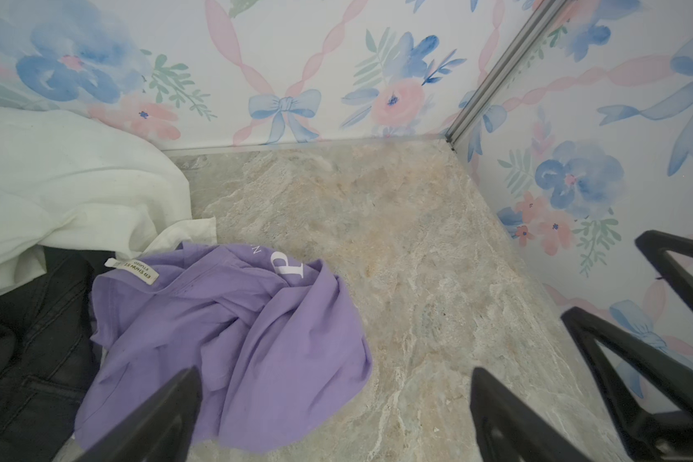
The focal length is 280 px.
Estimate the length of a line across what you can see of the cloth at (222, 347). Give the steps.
Physical size ≈ 30.6 cm
Endpoints: (101, 345), (369, 350)
Size in pixels = √((369 - 101)² + (350 - 345)²) = 268 px
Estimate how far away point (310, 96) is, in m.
0.544
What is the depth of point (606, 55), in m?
0.504
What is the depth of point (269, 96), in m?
0.514
